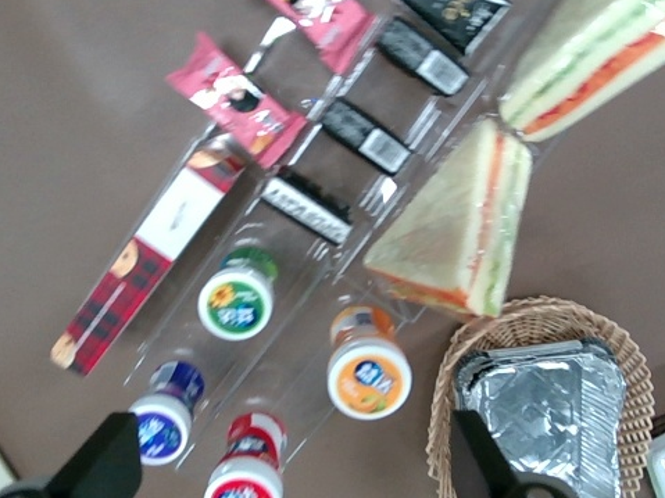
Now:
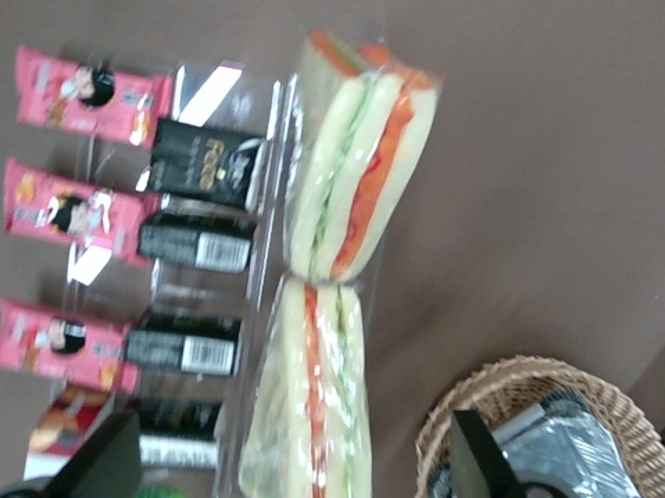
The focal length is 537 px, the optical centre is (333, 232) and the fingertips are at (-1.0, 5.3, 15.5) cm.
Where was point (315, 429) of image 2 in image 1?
[485, 224]
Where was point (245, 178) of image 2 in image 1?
[479, 27]
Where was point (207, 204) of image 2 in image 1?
[436, 33]
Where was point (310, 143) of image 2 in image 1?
[603, 0]
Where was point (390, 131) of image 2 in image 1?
out of view
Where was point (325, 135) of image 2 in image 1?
out of view
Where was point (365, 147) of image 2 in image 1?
[654, 18]
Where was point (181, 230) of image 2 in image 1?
[420, 38]
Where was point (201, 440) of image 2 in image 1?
[339, 218]
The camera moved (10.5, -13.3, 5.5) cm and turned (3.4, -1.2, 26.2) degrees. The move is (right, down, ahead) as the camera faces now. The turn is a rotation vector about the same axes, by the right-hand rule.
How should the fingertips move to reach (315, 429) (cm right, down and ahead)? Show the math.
In image 1: (485, 224)
Lens distortion: small
With the camera's turn undone = (485, 224) rotated by (-3.4, 1.2, -26.2) degrees = (484, 186)
Shift in y = 186 - 429 = -243 px
Pixels from centre = 186 - 232 = -46 px
Depth = (focal length × move down - pixels from centre × move ahead) / shift = (537 × (-13.3) - (-46) × 5.5) / (-243) = (-7142.1 - (-253)) / (-243) = -6889.1 / (-243) = 28.4 cm
Right of the camera = (x - centre x) × depth / focal length = (315 - 333) × 28.4 / 537 = -1.0 cm
Down from the camera = (y - centre y) × depth / focal length = (429 - 232) × 28.4 / 537 = 10.4 cm
From the fingertips = (right, down, depth) - fingertips = (-1.0, 10.4, 28.4) - (-1.0, 5.3, 15.5) = (0.0, 5.1, 12.9) cm
Between the fingers? no
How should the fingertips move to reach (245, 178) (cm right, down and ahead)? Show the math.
In image 1: (479, 27)
Lens distortion: small
With the camera's turn undone = (479, 27) rotated by (-3.4, 1.2, -26.2) degrees = (391, 16)
Shift in y = 16 - 178 = -162 px
Pixels from centre = 16 - 232 = -216 px
Depth = (focal length × move down - pixels from centre × move ahead) / shift = (537 × (-13.3) - (-216) × 5.5) / (-162) = (-7142.1 - (-1188)) / (-162) = -5954.1 / (-162) = 36.8 cm
Right of the camera = (x - centre x) × depth / focal length = (245 - 333) × 36.8 / 537 = -6.0 cm
Down from the camera = (y - centre y) × depth / focal length = (178 - 232) × 36.8 / 537 = -3.7 cm
From the fingertips = (right, down, depth) - fingertips = (-6.0, -3.7, 36.8) - (-1.0, 5.3, 15.5) = (-5.0, -9.0, 21.3) cm
Between the fingers? no
